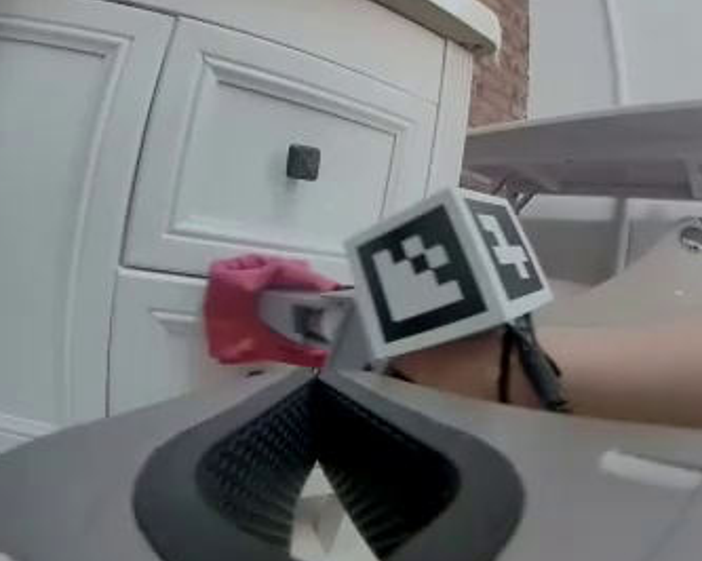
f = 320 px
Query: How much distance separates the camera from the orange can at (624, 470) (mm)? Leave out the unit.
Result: not in view
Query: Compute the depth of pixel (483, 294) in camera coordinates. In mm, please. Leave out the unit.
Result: 138
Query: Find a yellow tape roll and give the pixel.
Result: no yellow tape roll in view
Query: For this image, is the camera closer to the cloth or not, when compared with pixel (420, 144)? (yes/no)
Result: yes
